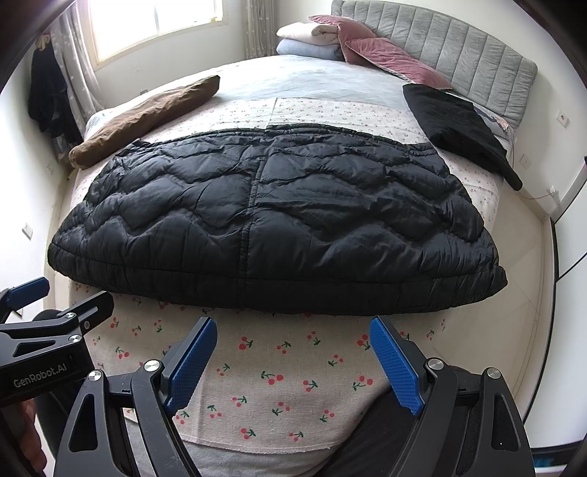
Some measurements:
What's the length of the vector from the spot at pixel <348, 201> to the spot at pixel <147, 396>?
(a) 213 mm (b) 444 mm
a
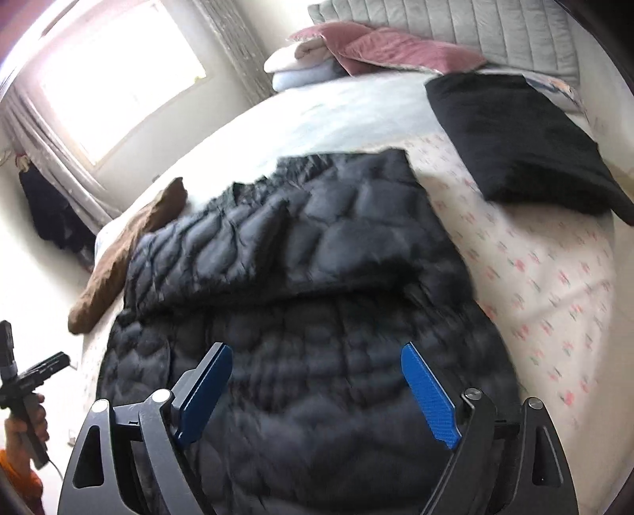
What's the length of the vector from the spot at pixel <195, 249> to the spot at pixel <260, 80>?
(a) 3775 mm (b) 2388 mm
b
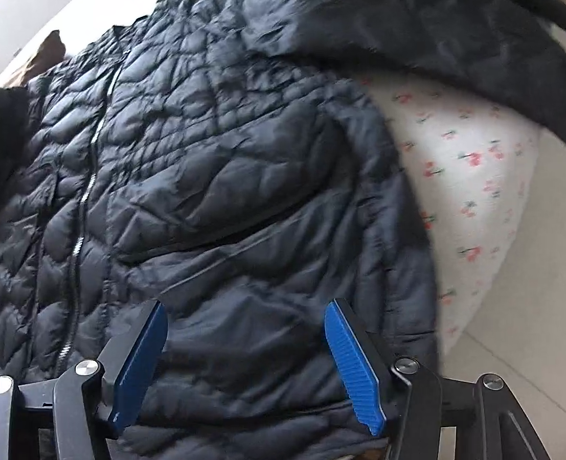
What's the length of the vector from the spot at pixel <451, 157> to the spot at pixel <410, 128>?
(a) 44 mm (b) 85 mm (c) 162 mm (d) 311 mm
a
